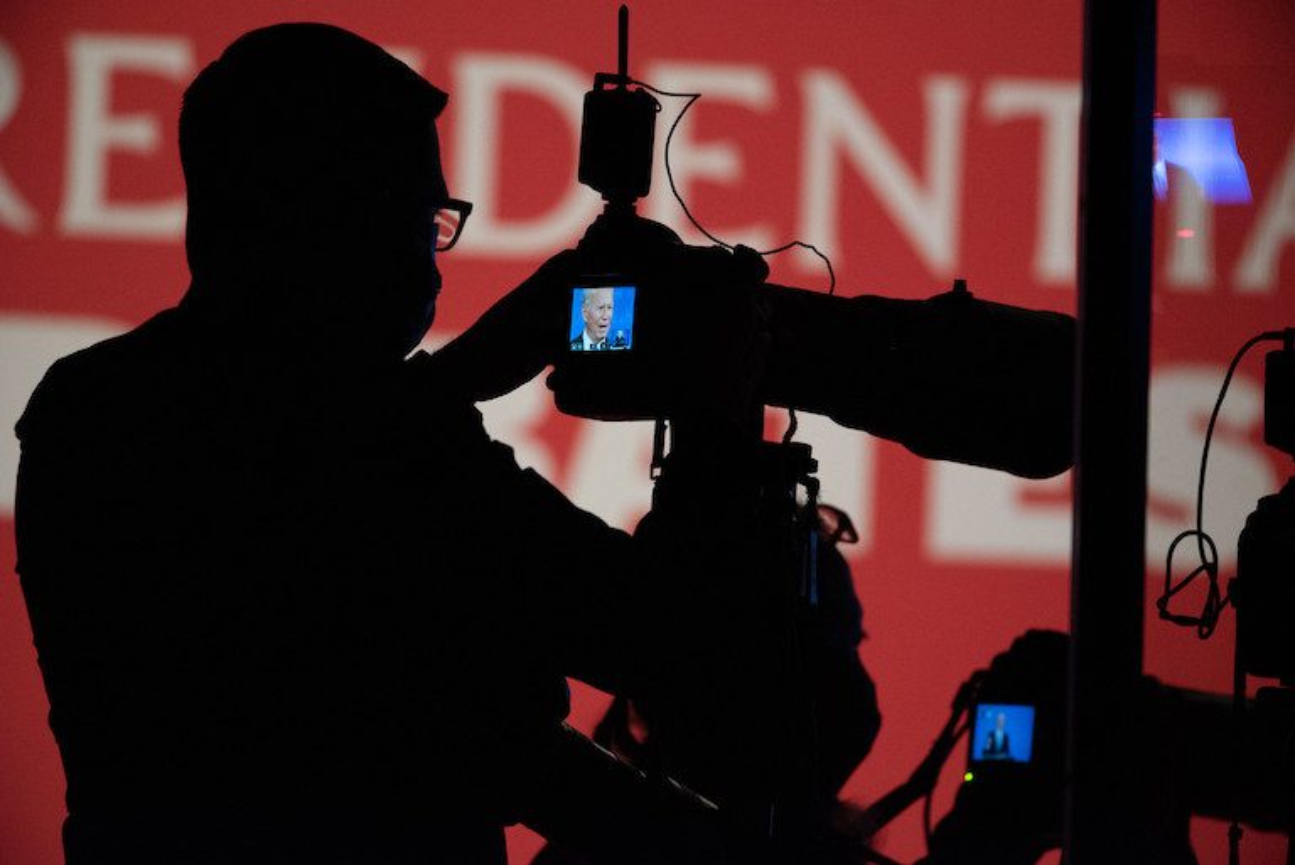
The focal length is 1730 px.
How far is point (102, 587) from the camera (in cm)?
108.0
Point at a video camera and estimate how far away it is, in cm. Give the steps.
Pixel: (801, 336)
Edges: (579, 250), (1069, 432)
Apparent size = √((1069 − 579)² + (432 − 250)²) = 523 px
Physical size ≈ 39.1 cm
Distance = focal length × physical size ÷ apparent size = 1730 × 39.1 ÷ 523 = 129.3 cm
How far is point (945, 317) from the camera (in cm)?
131.9
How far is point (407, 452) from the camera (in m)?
1.091
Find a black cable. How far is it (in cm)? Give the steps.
Pixel: (1199, 530)
Edges: (1186, 624), (1246, 341)
Apparent size = √((1246 − 1186)² + (624 − 341)²) = 289 px
Physical size ≈ 24.6 cm
Distance = focal length × physical size ÷ apparent size = 1730 × 24.6 ÷ 289 = 147.3 cm
